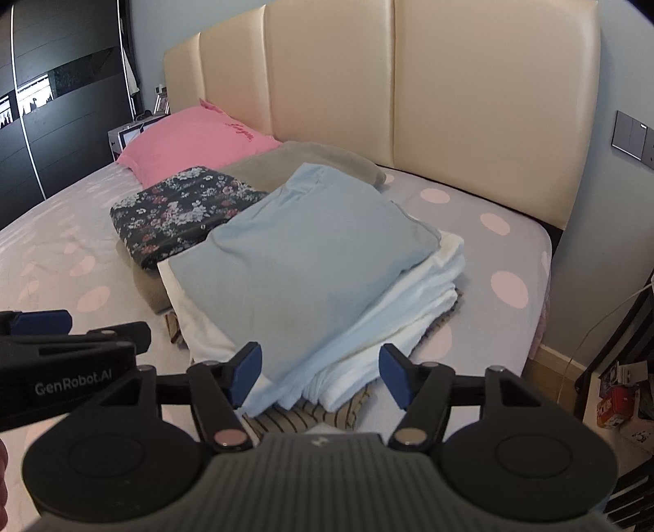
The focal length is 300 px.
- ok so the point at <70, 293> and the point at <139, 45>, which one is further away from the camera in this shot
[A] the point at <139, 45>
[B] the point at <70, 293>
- [A]
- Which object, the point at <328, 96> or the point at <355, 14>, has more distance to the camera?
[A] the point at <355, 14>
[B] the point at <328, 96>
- [B]
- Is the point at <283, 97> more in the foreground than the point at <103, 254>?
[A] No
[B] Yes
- [A]
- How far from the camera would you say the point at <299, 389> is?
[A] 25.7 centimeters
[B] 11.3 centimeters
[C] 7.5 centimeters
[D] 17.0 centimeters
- [A]
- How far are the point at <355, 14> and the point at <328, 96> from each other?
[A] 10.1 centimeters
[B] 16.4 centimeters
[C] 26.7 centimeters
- [C]
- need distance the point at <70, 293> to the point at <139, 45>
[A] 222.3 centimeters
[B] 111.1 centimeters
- [A]
